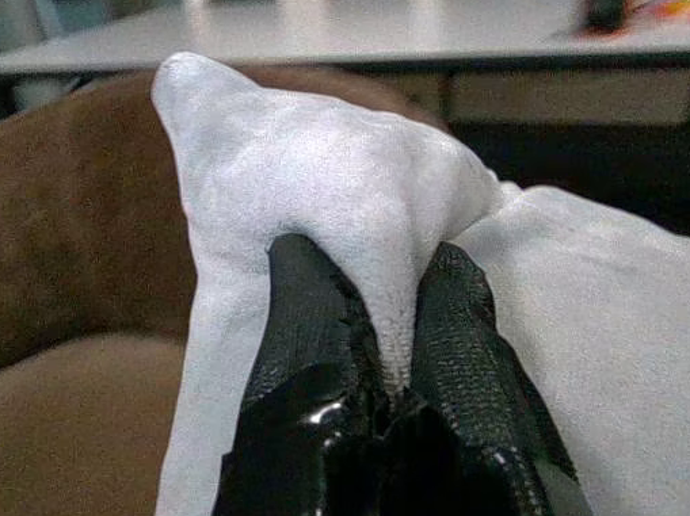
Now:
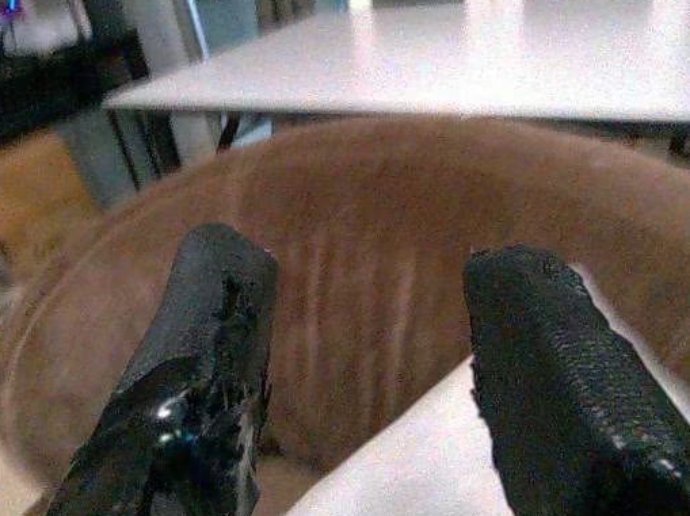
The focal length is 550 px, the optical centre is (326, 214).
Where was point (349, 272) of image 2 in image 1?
[155, 170]
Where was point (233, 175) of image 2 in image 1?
[68, 110]
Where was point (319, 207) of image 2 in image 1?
[133, 127]
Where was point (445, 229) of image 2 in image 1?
hidden
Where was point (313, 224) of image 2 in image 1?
[129, 139]
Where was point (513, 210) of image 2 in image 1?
hidden
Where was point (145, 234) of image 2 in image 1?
out of view
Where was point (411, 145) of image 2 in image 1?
hidden
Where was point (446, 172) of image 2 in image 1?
hidden
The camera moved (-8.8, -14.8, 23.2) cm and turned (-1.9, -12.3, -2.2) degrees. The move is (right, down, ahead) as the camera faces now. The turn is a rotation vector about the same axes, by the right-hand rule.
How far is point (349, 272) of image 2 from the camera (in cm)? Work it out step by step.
Match in image 1: (155, 170)
Lens distortion: small
With the camera's turn undone = (155, 170) rotated by (1.9, 12.3, 2.2) degrees = (280, 150)
Disparity in y = 150 − 272 = -122 px
Pixels from centre = 150 − 214 = -64 px
Depth = (focal length × move down − pixels from centre × move ahead) / disparity = (550 × (-14.8) − (-64) × 23.2) / (-122) = (-8140 − (-1484.8)) / (-122) = -6655.2 / (-122) = 54.6 cm
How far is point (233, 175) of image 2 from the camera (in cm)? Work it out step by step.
Match in image 1: (68, 110)
Lens distortion: small
With the camera's turn undone = (68, 110) rotated by (1.9, 12.3, 2.2) degrees = (204, 92)
Disparity in y = 92 − 175 = -83 px
Pixels from centre = 92 − 214 = -122 px
Depth = (focal length × move down − pixels from centre × move ahead) / disparity = (550 × (-14.8) − (-122) × 23.2) / (-83) = (-8140 − (-2830.4)) / (-83) = -5309.6 / (-83) = 64.0 cm
